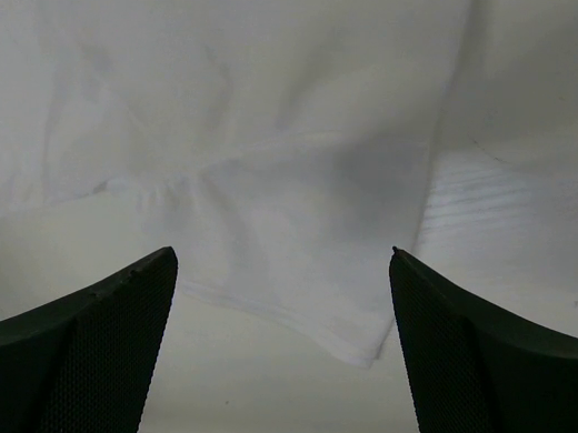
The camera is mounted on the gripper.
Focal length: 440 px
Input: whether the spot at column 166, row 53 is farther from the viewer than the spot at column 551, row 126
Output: Yep.
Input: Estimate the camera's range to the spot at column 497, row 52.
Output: 14.7 cm.
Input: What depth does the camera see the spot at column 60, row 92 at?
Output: 25.3 cm.
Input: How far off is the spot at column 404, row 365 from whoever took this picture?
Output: 23.8 cm.
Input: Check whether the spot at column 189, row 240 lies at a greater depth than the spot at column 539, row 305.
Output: Yep.
